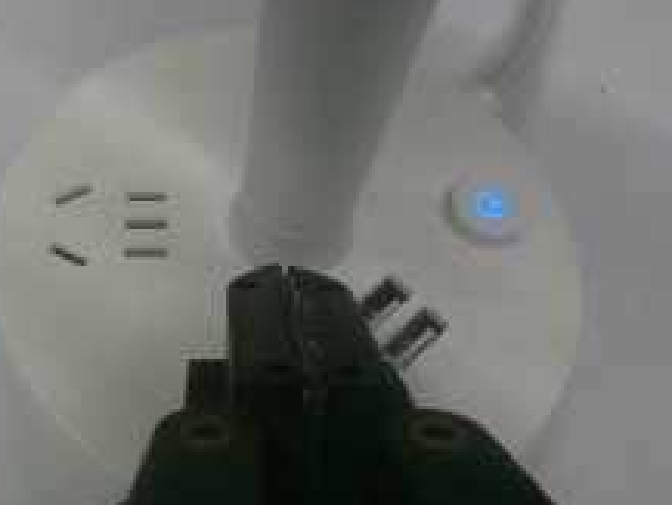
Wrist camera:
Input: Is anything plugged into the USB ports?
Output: No, the two USB ports that can be seen are empty.
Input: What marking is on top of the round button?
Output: It has a glowing blue symbol that looks a bit like a letter G or a power sign.
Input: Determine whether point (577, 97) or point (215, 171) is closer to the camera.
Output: Point (215, 171).
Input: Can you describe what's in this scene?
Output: A round white base with a thick white post rising from it sits on a pale surface, with a white cord at the back. The base has power socket slots on the left, two USB ports near the front and a lit button on the right. A black gripper reaches in from the bottom with its jaws together.
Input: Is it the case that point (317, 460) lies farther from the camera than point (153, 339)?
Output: No.
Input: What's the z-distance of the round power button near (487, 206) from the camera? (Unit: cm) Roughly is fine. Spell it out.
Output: Fourteen centimetres.
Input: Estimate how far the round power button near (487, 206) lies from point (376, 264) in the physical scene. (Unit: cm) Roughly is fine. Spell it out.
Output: Three centimetres.
